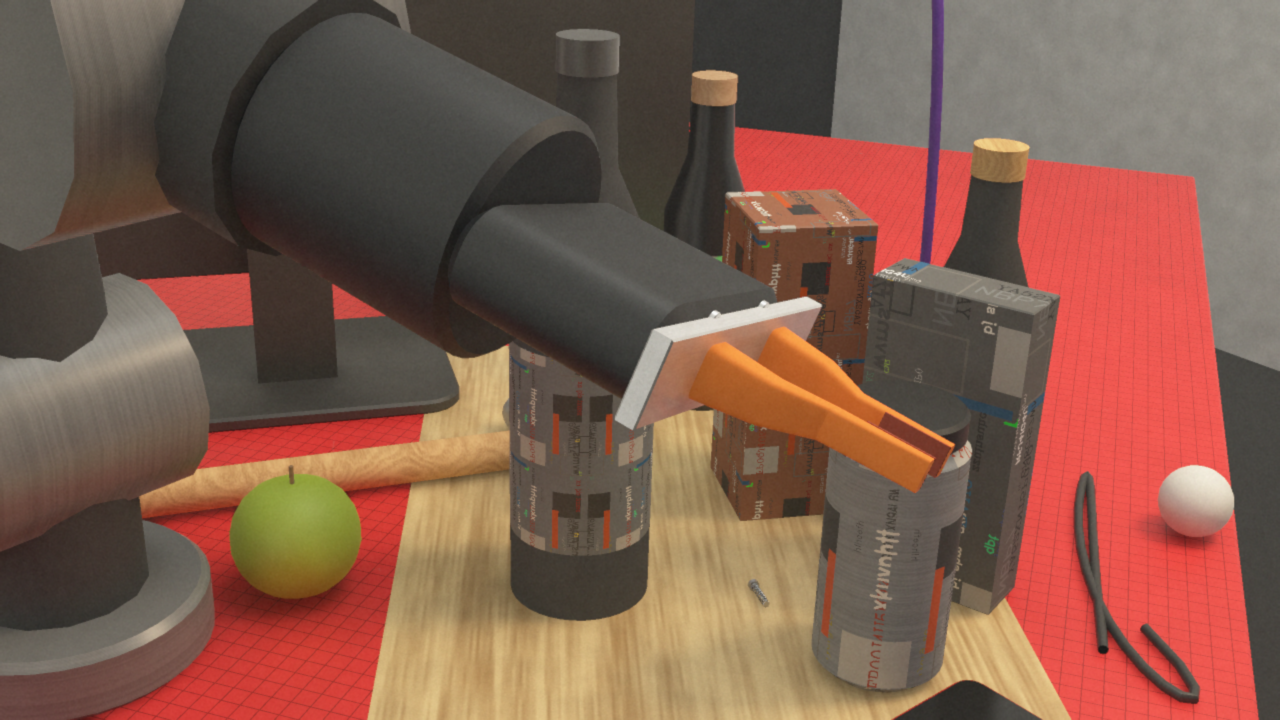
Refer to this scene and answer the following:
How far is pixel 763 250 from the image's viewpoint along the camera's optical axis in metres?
0.779

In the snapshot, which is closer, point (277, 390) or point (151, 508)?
point (151, 508)

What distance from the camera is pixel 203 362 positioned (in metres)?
1.017

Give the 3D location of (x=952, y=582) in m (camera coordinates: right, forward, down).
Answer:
(0.152, 0.684, 0.109)

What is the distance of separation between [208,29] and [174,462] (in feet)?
1.107

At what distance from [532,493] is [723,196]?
29.9cm

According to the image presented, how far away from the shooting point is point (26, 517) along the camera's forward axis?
2.029 ft

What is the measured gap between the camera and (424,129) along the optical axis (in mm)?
364

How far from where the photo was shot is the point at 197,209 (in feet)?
1.327

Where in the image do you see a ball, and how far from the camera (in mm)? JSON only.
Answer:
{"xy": [1196, 501], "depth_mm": 824}

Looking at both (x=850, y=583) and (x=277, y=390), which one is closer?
(x=850, y=583)

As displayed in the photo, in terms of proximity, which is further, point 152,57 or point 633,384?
point 152,57

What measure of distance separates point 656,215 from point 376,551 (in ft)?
1.197

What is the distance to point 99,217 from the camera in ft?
1.320

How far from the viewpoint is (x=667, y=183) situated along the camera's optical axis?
1.039 meters

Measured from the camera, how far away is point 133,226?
3.107ft

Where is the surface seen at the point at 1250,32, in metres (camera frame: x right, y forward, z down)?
(1.326, 3.045, -0.711)

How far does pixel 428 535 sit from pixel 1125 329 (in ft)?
2.101
